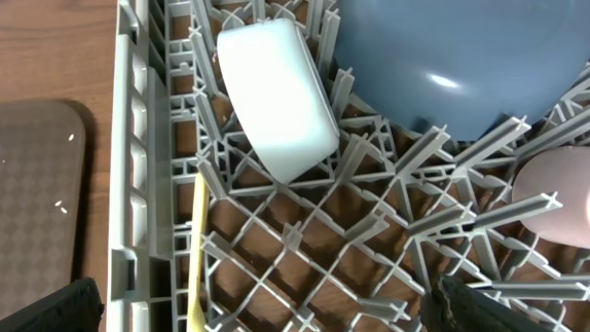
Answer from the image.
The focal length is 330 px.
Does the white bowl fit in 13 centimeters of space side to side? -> yes
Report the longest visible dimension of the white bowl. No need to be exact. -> 10 centimeters.
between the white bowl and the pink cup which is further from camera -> I'd go with the pink cup.
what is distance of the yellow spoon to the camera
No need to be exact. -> 26 centimeters from the camera.
